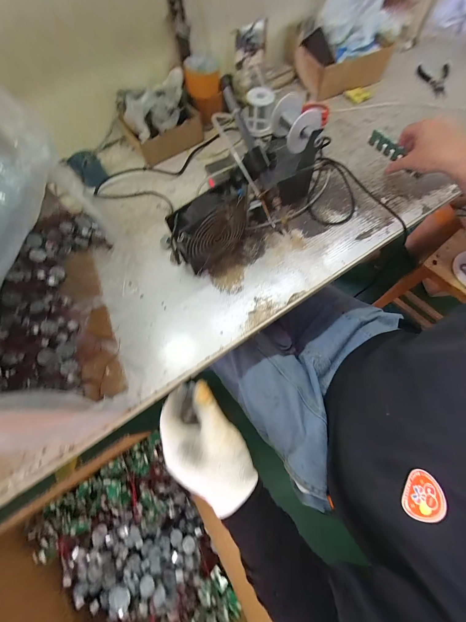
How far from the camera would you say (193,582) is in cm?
42.1

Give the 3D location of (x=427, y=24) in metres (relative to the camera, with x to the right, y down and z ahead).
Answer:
(0.521, -0.767, 0.611)

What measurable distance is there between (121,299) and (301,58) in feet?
2.268

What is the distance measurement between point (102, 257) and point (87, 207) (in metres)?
0.093

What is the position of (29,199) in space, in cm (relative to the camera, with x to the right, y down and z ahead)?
(-21.8, -11.9, 24.4)

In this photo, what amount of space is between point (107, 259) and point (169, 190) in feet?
0.673

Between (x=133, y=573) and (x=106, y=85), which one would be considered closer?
(x=133, y=573)

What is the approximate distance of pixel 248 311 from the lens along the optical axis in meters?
0.400

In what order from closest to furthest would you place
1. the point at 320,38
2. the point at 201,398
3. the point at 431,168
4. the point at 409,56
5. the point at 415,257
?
the point at 201,398
the point at 431,168
the point at 320,38
the point at 409,56
the point at 415,257

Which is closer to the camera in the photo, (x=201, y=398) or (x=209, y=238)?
(x=201, y=398)

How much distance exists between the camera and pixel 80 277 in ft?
1.413

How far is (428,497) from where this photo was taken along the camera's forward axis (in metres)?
0.193

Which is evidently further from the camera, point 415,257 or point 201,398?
point 415,257

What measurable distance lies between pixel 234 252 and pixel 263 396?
0.920 ft

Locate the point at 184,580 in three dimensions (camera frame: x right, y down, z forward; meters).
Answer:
(-0.088, 0.496, 0.419)

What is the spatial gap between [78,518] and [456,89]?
1222 mm

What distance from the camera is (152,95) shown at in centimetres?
46.2

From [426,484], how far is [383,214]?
438mm

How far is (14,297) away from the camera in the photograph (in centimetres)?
37.8

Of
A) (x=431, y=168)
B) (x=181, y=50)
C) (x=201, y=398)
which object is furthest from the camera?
(x=181, y=50)

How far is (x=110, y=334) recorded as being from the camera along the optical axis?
0.388 meters

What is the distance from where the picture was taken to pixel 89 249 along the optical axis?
45.7 centimetres

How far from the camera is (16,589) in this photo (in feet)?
1.294
